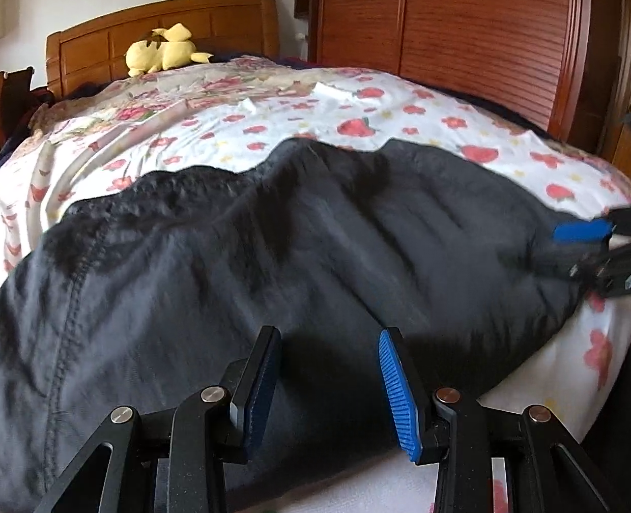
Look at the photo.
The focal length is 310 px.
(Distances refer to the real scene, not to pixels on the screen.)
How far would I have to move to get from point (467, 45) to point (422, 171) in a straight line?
32.5 inches or so.
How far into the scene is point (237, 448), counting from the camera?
Close to 2.5 inches.
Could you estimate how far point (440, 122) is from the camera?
Estimated at 20.9 inches.
